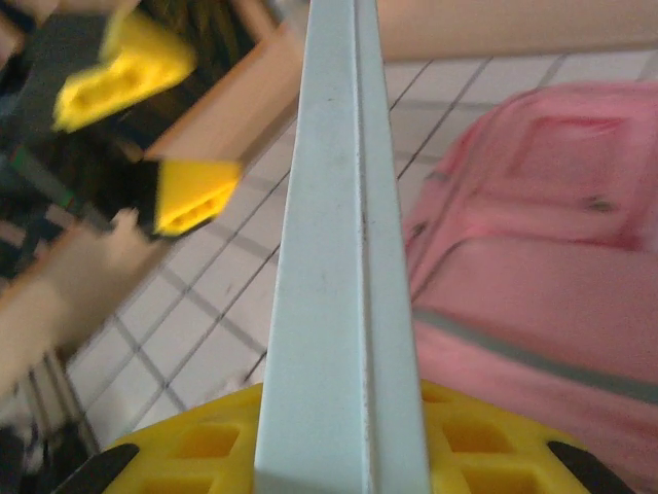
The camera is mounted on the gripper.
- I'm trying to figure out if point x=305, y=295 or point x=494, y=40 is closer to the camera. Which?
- point x=305, y=295
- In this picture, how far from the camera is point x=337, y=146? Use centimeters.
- 9.9 centimeters
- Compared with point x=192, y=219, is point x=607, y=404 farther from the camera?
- no
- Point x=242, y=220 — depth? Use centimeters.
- 61.6 centimeters
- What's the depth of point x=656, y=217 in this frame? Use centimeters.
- 24.8 centimeters
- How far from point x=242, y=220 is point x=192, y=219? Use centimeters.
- 34.1 centimeters
